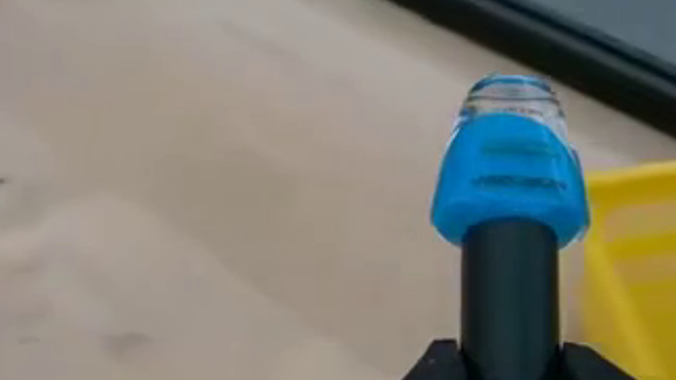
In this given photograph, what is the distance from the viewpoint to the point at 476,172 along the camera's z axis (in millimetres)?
111

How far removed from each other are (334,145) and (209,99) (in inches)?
2.39

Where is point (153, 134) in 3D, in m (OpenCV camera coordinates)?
(-0.073, -0.022, 0.290)

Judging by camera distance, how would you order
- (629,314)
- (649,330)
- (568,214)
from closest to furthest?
(568,214) < (629,314) < (649,330)

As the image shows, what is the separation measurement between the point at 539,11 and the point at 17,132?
0.227m

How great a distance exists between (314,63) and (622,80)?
0.135 m

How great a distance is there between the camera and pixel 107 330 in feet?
0.759

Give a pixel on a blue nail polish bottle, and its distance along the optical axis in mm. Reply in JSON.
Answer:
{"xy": [508, 188], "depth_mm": 107}

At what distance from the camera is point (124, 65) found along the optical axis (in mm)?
319

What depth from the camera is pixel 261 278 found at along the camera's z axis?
9.44 inches

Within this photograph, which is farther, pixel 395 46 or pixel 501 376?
pixel 395 46

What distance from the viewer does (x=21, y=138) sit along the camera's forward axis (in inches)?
11.52

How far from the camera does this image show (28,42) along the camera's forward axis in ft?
1.092

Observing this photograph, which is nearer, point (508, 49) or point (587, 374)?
point (587, 374)

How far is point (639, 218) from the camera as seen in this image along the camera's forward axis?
0.196m

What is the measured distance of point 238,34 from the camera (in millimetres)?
329

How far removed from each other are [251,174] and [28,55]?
128mm

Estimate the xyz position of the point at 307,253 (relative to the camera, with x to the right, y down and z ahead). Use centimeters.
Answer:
(-1.0, 2.3, 24.5)
